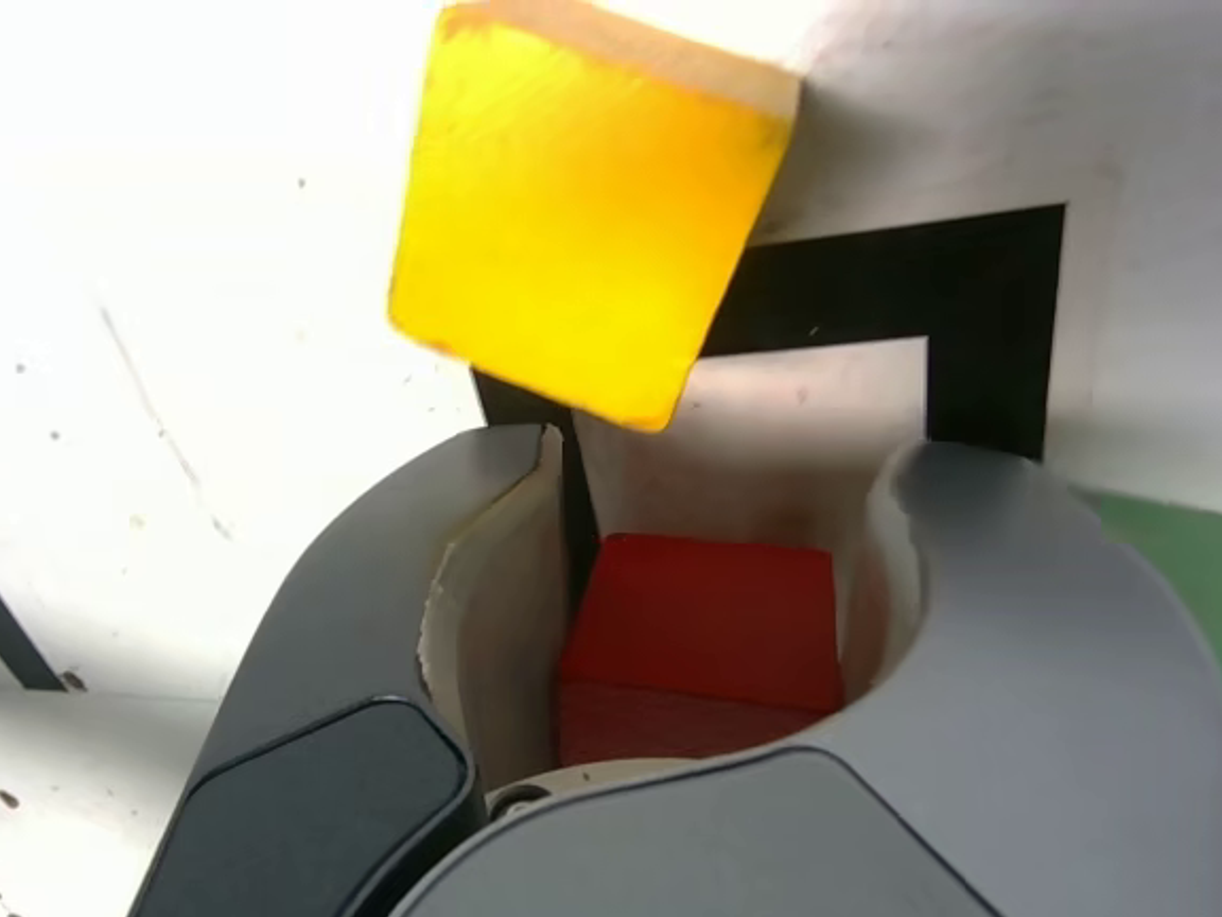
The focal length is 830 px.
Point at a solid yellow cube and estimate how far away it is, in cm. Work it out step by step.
Location: (580, 213)
Endpoints: (411, 150), (740, 257)
Span in the image = sqrt((740 - 411)**2 + (257 - 150)**2) = 346 px
Physical span ~ 4.0 cm
Distance = focal length * physical span / span in the image = 830 * 4.0 / 346 = 9.6 cm
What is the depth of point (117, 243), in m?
0.16
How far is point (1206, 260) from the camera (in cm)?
11.6
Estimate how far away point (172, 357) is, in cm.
17.5
